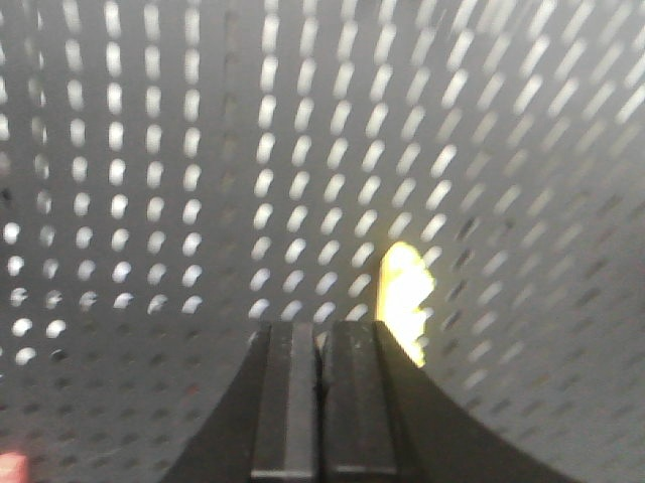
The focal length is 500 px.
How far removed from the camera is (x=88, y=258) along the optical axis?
0.234 m

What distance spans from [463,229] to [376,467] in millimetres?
179

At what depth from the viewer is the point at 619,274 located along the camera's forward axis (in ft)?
0.809

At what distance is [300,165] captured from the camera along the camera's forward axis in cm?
22.4

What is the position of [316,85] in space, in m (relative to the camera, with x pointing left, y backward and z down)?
(0.002, -0.215, -0.061)

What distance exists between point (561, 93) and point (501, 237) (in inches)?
2.74

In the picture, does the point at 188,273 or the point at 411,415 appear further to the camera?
the point at 188,273

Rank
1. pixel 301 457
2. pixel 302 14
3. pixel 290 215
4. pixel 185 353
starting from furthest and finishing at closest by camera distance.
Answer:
pixel 185 353
pixel 290 215
pixel 302 14
pixel 301 457

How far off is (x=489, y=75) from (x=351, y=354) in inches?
6.47

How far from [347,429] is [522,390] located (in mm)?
222

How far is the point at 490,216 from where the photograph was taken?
9.26 inches

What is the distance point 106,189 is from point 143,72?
0.179 ft

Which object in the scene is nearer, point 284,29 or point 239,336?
point 284,29

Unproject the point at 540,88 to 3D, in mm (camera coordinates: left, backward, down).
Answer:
(-96, -220, -61)

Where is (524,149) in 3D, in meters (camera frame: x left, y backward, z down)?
(-0.092, -0.226, -0.035)

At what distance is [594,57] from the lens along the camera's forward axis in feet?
0.713

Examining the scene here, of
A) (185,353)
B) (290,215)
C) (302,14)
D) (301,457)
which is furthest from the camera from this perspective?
(185,353)

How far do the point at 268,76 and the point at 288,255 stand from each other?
3.20 inches

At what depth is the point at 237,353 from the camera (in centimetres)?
25.2

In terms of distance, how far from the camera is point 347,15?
20.7 cm

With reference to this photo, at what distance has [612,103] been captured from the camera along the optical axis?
0.223 meters

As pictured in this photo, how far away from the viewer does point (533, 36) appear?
214 millimetres

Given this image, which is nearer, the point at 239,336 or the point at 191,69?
the point at 191,69
